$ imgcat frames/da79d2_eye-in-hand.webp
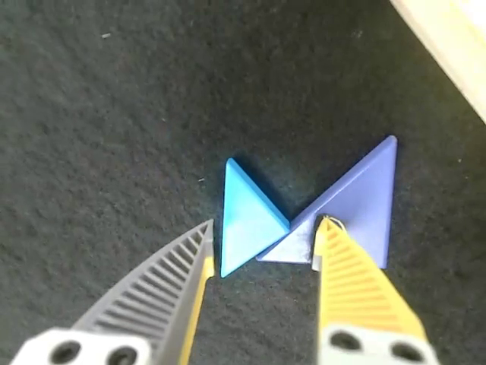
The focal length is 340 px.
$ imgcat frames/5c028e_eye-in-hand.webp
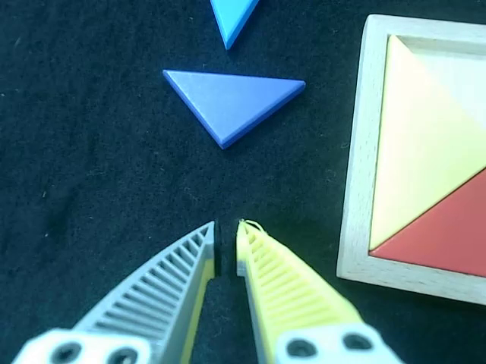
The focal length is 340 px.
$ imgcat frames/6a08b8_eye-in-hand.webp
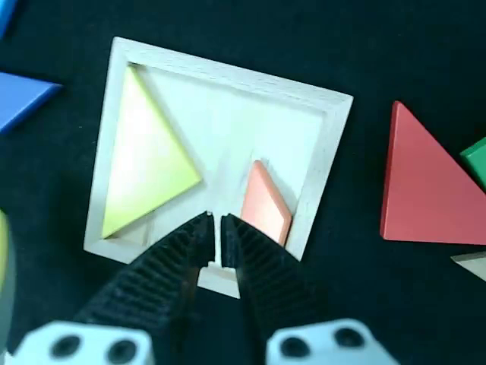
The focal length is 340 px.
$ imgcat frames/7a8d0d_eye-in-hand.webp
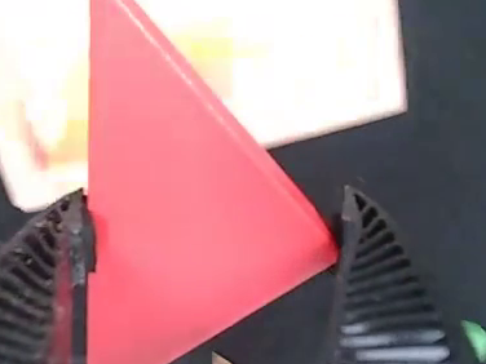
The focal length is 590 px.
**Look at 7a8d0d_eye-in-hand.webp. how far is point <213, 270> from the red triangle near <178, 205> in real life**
About 18 mm.

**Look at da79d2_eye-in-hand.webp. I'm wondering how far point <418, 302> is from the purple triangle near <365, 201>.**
~46 mm

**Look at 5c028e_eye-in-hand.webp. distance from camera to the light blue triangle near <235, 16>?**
Close to 164 mm.

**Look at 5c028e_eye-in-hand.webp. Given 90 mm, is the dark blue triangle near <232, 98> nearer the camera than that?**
no

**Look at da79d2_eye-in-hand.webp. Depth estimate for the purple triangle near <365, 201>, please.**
About 114 mm.

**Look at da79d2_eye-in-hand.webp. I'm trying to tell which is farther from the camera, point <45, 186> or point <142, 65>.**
I think point <45, 186>.

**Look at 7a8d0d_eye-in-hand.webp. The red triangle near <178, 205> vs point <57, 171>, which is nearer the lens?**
The red triangle near <178, 205>, by the look of it.

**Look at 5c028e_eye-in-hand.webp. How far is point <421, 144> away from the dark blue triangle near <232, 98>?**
About 83 mm.

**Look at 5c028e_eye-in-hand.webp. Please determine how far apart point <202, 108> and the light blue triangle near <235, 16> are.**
~49 mm

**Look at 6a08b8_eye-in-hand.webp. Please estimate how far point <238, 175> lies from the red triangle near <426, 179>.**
Estimated: 92 mm.

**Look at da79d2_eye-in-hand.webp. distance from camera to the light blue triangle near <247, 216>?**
I'd estimate 120 mm.

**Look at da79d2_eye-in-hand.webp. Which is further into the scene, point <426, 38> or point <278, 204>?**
Point <278, 204> is farther.

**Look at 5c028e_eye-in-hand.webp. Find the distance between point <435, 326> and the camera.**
Its depth is about 133 mm.

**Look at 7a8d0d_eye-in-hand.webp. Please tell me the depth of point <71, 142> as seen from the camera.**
Roughly 168 mm.

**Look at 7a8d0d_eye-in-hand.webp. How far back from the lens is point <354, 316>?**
Around 95 mm.

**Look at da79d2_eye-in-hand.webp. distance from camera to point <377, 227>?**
Its depth is about 117 mm.

